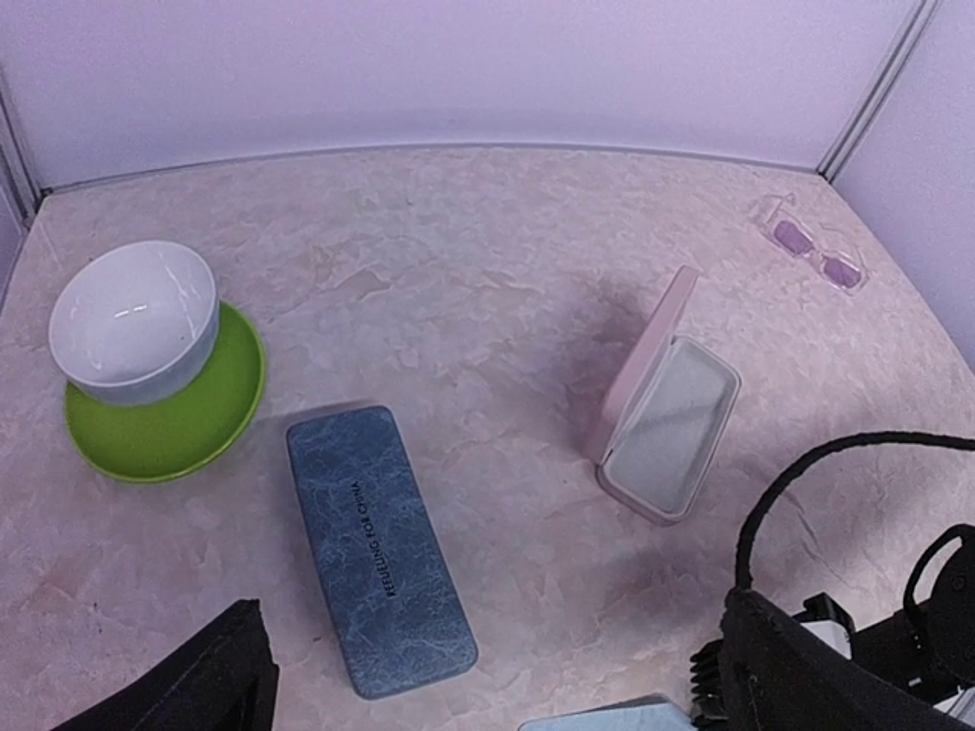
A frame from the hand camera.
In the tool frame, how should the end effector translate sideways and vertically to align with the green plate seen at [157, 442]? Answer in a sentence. The gripper should go 213 millimeters to the left and 88 millimeters down.
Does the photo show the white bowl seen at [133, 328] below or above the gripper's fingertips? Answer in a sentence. In the photo, the white bowl seen at [133, 328] is above the gripper's fingertips.
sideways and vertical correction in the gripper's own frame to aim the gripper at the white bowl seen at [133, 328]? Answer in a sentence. The gripper should go 247 millimeters to the left and 29 millimeters down.
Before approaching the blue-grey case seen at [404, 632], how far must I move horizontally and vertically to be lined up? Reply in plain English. 43 millimeters to the left and 139 millimeters down to line up with the blue-grey case seen at [404, 632].
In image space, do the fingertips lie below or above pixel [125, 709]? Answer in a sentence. The fingertips appear above pixel [125, 709] in the image.
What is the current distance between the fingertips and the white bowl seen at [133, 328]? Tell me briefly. Close to 343 millimeters.
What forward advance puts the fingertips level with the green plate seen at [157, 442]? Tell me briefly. Still 186 millimeters.
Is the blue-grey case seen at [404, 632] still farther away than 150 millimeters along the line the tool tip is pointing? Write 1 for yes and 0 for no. 0
